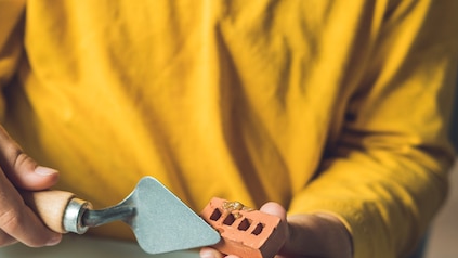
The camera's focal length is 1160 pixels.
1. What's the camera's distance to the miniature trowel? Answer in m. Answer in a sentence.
Looking through the camera, the miniature trowel is about 0.512 m away.
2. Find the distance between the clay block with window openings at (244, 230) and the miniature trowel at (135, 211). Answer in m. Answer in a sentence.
The actual distance between the clay block with window openings at (244, 230) and the miniature trowel at (135, 211) is close to 0.051 m.
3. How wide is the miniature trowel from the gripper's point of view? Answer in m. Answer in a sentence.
In reality, the miniature trowel is 0.029 m wide.
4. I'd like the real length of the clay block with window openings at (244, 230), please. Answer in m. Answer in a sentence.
The estimate for the length of the clay block with window openings at (244, 230) is 0.036 m.
